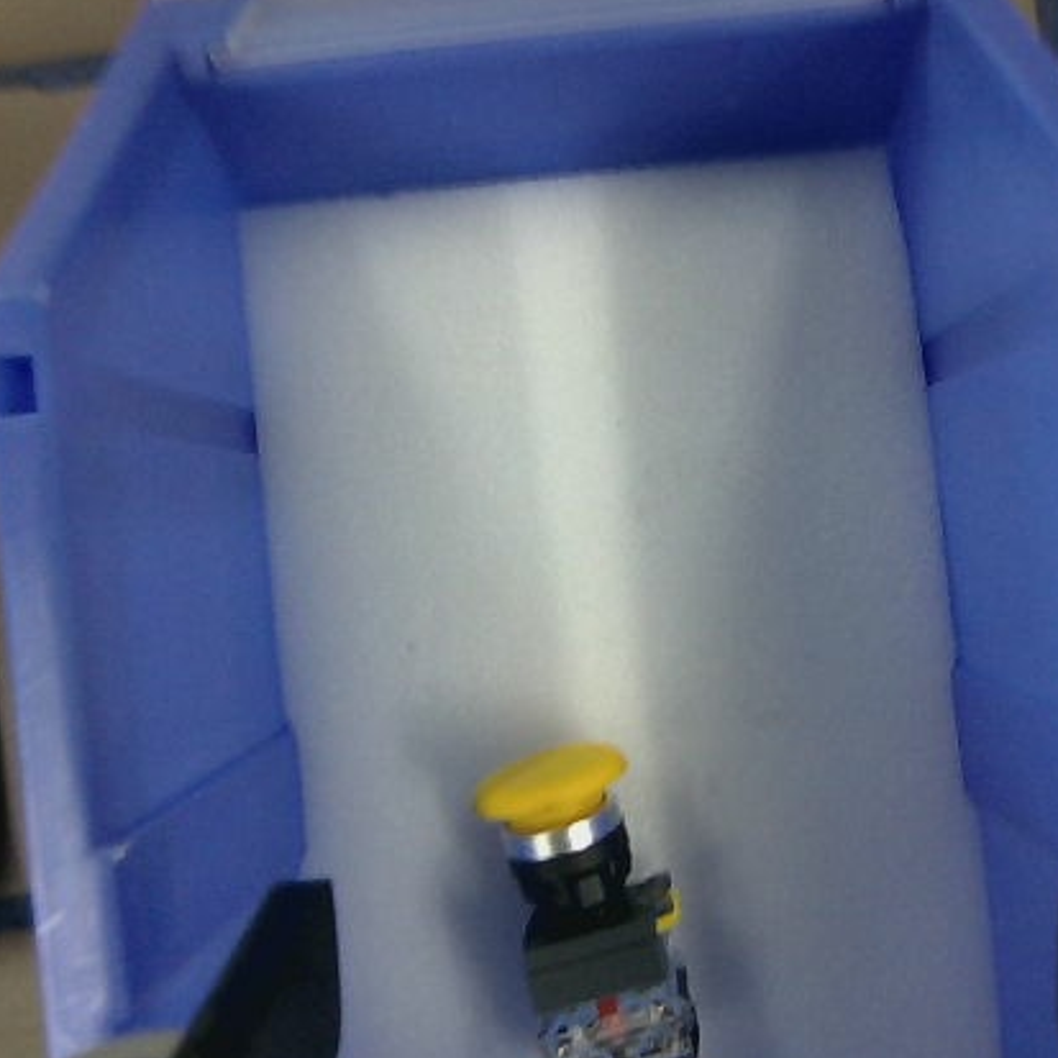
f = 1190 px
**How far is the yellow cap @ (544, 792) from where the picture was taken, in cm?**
Approx. 27.7 centimetres.

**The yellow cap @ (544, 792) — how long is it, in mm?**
Approx. 36 millimetres.

